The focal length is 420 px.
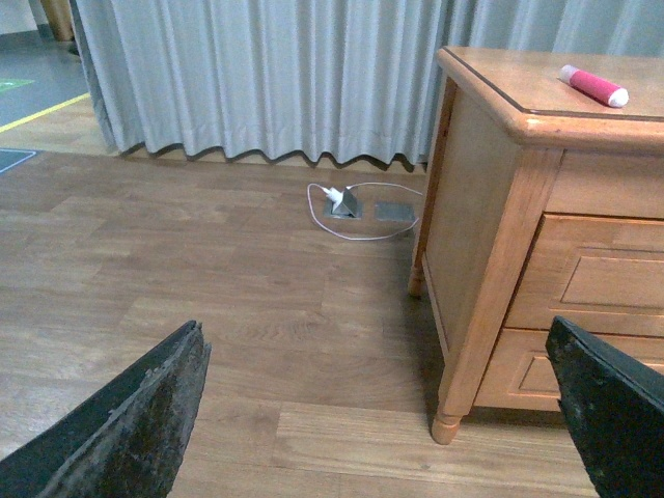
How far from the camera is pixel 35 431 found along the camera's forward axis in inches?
26.39

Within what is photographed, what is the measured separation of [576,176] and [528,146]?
59 mm

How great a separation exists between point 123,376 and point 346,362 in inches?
30.08

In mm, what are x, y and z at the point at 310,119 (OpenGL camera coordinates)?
(-79, 510, -1560)

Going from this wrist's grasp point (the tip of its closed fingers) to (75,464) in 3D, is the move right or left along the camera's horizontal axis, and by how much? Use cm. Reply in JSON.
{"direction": "left", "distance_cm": 4.7}

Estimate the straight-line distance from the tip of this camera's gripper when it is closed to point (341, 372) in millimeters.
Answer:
719

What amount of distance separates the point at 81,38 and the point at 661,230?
1.71 m

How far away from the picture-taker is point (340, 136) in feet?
5.21

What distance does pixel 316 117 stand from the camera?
1.56 metres

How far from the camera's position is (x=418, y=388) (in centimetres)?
76.3

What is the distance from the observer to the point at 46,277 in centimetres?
101.1

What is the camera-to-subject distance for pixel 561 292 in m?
0.46

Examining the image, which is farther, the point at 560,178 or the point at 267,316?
the point at 267,316

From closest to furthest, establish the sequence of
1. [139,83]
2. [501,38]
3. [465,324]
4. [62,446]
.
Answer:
[62,446] < [465,324] < [501,38] < [139,83]

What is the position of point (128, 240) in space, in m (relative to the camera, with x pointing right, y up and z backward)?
(-0.574, 0.042, -1.161)

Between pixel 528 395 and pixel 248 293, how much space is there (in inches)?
25.13

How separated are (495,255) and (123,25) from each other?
1.48 meters

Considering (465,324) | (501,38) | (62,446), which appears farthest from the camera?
(501,38)

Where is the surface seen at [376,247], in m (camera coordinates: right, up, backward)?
(0.126, 0.022, -1.179)

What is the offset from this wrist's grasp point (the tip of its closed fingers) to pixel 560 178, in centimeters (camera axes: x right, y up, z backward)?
(20.2, 8.9, -27.9)

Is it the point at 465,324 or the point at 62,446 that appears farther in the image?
the point at 465,324

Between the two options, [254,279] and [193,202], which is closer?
[254,279]

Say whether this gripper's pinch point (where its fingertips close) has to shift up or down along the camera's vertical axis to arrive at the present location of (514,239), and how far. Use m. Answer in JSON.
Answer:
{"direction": "up", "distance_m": 0.035}

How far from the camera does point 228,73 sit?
1.47m

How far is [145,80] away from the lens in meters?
1.49

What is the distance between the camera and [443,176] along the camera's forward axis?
2.414 feet

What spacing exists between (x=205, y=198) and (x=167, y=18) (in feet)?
1.98
